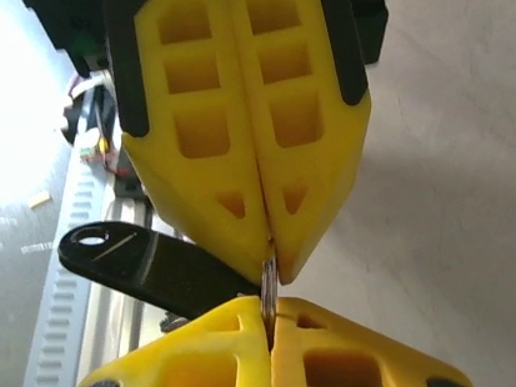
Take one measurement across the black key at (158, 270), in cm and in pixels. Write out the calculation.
Physical size: about 1.5 cm
Opposite edges: (145, 301), (173, 236)
Apparent size = sqrt((173 - 145)^2 + (301 - 236)^2) = 71 px
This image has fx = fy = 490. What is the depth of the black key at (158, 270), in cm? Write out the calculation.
Distance from the camera = focal length * physical size / apparent size = 490 * 1.5 / 71 = 10.4 cm
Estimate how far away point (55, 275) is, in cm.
43.2
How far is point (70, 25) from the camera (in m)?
0.132
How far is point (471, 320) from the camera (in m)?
0.425
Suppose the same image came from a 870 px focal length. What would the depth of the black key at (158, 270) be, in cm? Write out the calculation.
Distance from the camera = focal length * physical size / apparent size = 870 * 1.5 / 71 = 18.4 cm
